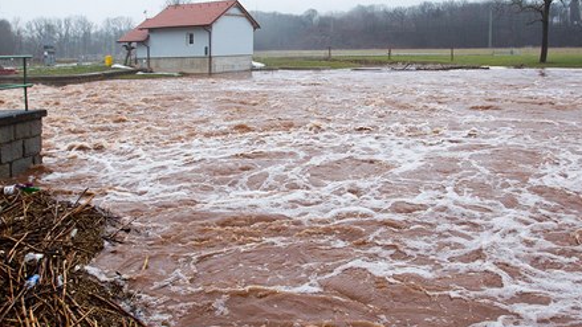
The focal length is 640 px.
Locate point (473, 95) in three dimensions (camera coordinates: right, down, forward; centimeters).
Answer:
(608, -225, 2092)

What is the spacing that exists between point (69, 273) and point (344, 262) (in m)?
2.31

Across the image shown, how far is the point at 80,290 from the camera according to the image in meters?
4.64

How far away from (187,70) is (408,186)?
35.1 m

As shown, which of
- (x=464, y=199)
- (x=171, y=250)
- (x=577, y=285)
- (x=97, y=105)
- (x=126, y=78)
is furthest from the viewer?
(x=126, y=78)

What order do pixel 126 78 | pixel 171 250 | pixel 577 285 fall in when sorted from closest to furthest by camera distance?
pixel 577 285, pixel 171 250, pixel 126 78

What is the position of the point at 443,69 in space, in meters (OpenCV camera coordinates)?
(9.40, -5.79, 38.98)

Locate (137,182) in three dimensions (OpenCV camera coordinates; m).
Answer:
(-2.15, 0.26, 9.04)

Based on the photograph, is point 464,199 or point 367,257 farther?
point 464,199

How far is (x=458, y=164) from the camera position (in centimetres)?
998

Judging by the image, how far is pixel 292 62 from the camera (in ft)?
167

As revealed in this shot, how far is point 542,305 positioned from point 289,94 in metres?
18.2

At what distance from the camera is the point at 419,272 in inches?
213

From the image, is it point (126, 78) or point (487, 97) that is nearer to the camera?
point (487, 97)

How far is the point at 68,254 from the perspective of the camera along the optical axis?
5.35 metres

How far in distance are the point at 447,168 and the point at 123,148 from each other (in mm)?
5979

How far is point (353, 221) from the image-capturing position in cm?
690

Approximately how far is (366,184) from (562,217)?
8.72 ft

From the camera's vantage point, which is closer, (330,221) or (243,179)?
(330,221)

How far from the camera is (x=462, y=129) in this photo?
13813 millimetres

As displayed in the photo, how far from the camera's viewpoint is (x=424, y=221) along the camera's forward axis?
6894 millimetres

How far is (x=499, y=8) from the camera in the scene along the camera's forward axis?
43415 mm

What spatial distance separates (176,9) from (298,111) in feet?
102
